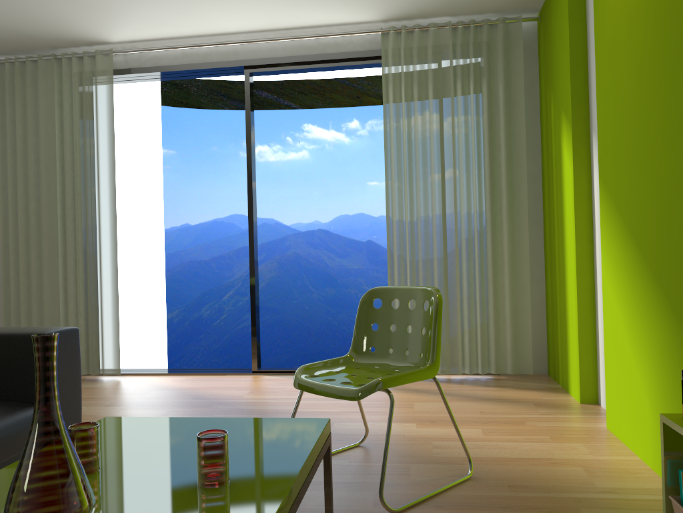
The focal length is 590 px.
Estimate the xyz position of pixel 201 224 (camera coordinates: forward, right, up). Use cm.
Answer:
(1062, -251, 57)

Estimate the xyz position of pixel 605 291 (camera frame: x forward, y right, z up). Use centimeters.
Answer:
(293, 131, -17)

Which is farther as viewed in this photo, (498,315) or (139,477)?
(498,315)

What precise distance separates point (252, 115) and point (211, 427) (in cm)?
330

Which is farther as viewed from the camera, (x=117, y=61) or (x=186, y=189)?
(x=186, y=189)

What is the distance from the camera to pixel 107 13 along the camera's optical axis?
4110 mm

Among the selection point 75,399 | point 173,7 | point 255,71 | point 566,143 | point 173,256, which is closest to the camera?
point 75,399

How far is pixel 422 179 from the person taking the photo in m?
4.34

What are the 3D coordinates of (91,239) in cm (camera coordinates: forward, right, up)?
(469, -198, 13)

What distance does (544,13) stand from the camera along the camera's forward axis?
13.5ft

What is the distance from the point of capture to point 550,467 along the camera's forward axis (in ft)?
8.02

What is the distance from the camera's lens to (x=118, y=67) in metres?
4.81

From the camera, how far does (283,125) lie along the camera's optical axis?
1087 cm

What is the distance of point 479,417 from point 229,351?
8048mm

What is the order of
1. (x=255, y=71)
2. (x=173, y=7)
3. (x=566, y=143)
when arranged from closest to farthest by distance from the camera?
1. (x=566, y=143)
2. (x=173, y=7)
3. (x=255, y=71)

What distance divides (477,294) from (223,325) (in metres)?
7.20

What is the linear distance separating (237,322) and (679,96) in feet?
30.8

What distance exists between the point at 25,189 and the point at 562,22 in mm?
4189

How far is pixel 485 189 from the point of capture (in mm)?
4317

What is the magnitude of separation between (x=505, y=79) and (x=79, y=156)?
132 inches

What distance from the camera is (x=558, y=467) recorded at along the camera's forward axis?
7.98ft

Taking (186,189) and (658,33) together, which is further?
(186,189)

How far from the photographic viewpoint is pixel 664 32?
215 centimetres
